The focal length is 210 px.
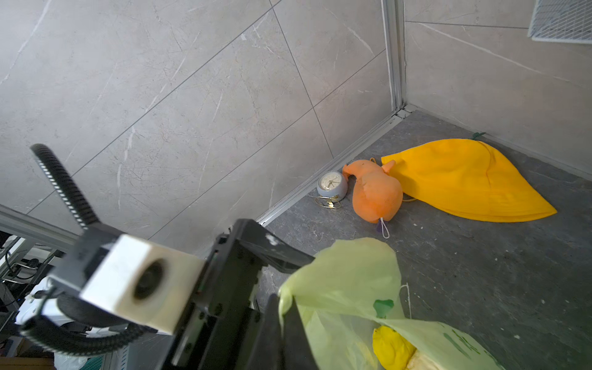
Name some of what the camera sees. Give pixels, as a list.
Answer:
- yellow pear [391,345]

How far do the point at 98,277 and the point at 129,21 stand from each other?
1.507ft

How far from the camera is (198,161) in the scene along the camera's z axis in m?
0.558

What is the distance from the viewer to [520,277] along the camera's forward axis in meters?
0.355

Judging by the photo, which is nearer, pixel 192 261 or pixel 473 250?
pixel 192 261

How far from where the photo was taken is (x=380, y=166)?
601 millimetres

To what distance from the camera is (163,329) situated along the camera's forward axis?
110 mm

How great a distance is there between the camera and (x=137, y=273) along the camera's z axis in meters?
0.094

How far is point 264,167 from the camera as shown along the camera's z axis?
2.148ft

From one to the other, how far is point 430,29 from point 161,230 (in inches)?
34.52

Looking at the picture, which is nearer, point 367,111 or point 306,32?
point 306,32

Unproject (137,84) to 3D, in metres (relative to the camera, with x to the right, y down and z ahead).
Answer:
(-0.301, -0.190, 0.418)

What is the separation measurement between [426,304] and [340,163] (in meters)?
0.423

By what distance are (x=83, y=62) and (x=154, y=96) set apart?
0.112 meters

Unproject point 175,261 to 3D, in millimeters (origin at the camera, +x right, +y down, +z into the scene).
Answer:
(-62, 39, 115)

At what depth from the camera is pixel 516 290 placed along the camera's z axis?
0.350 metres

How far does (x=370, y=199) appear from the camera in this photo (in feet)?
1.549

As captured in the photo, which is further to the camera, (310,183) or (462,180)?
(310,183)
